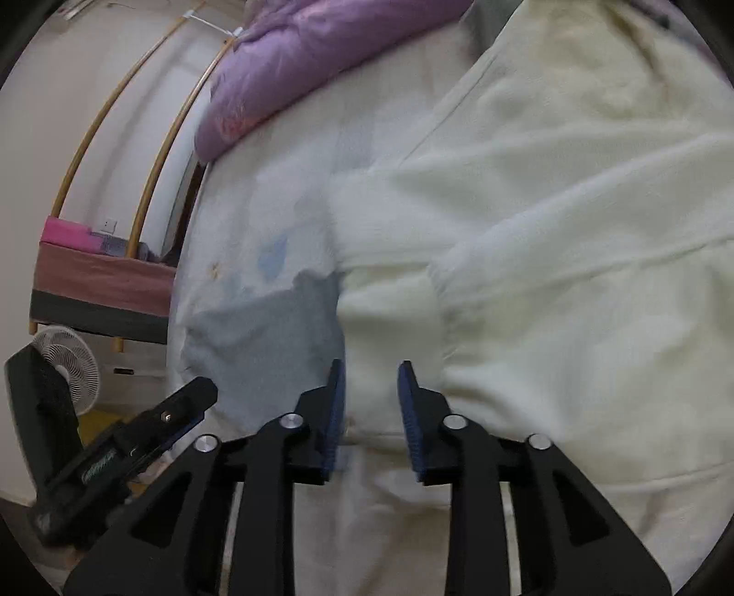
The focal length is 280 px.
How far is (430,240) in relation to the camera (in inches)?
6.80

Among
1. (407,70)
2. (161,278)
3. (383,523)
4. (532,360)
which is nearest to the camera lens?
(532,360)

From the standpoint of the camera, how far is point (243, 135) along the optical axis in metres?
0.449

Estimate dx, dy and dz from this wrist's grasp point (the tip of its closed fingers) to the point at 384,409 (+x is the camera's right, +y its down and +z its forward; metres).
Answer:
(0.010, 0.033, 0.038)

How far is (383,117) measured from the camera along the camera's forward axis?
241 millimetres

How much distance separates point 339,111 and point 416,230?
0.742ft

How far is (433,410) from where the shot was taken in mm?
86

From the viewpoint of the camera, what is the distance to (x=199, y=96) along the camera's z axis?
1.086 metres

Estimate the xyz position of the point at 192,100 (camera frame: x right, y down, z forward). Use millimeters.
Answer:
(-947, -1081, 1032)

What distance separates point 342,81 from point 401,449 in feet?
1.377

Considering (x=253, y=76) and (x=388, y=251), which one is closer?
(x=388, y=251)

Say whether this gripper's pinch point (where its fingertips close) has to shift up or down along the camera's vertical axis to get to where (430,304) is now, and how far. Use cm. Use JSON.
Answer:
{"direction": "up", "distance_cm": 3.3}

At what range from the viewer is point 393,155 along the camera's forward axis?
224 millimetres

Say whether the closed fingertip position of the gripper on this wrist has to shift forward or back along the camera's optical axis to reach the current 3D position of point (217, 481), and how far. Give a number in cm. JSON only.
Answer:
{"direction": "back", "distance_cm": 7.5}

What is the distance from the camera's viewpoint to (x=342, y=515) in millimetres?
190

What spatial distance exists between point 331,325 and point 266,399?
119 mm

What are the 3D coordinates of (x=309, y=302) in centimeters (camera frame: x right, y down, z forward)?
(-5.0, 0.4, 24.4)

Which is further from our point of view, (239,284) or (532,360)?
(239,284)

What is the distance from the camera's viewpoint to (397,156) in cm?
22.1

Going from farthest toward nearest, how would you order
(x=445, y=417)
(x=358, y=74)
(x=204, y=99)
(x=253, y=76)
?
(x=204, y=99), (x=253, y=76), (x=358, y=74), (x=445, y=417)

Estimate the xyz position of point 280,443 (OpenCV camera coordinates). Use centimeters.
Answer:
(-2.3, 3.9, 6.7)

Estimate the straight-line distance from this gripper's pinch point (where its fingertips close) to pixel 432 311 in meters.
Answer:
0.056

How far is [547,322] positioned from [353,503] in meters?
0.197

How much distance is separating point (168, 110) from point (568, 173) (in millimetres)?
2063

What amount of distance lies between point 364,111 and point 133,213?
5.026 ft

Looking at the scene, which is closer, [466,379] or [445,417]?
[445,417]

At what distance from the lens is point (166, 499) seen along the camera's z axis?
0.143ft
